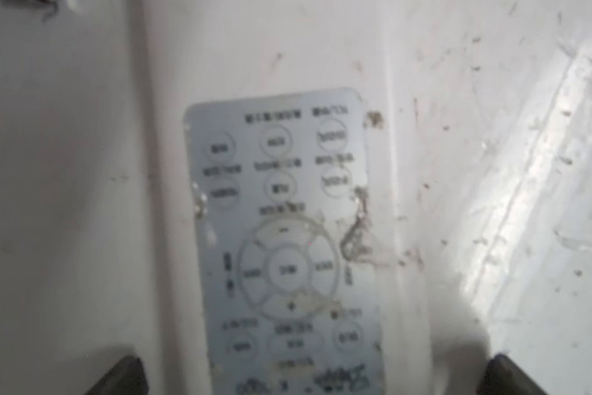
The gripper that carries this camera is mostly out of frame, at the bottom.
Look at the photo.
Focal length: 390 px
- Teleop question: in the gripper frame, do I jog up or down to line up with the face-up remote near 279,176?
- Up.
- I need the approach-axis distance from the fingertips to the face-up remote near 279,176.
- Approximately 6 mm.
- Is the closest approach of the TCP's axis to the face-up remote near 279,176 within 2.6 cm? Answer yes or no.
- No.
